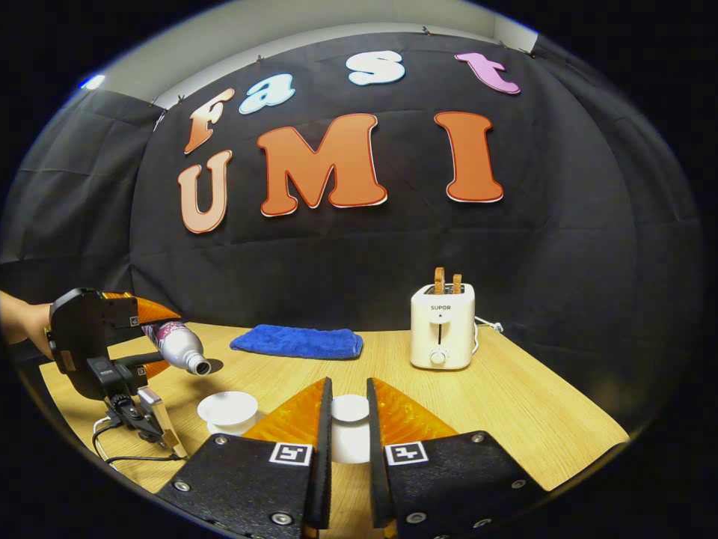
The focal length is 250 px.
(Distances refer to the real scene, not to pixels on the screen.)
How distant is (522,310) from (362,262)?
0.481 metres

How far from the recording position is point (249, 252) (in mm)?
705

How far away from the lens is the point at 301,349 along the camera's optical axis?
0.562 m

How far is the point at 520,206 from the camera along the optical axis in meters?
0.487

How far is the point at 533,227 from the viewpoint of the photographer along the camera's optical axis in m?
0.487

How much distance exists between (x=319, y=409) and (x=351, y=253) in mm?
556

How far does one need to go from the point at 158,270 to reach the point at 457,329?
1112 millimetres

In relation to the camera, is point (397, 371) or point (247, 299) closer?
point (397, 371)

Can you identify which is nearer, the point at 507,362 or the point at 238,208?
the point at 507,362

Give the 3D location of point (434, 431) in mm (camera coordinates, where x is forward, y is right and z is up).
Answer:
(80, 35, -81)

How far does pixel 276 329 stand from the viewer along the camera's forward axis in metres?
0.691

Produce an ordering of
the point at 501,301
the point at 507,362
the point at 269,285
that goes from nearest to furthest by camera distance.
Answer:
the point at 507,362, the point at 501,301, the point at 269,285

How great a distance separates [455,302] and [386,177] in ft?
1.304

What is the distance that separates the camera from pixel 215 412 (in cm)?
19.8

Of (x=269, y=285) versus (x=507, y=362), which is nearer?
(x=507, y=362)

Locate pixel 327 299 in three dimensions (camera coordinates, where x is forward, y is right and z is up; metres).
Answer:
(0.685, -0.092, -0.100)

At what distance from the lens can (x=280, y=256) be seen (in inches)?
27.11

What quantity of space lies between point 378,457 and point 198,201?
98.0 centimetres

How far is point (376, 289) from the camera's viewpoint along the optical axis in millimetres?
652

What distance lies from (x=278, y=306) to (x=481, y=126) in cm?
84.4

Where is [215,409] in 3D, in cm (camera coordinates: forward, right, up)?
(20.4, -17.2, -19.3)

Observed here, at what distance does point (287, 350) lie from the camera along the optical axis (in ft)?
1.818

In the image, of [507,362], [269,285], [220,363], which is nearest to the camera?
[507,362]
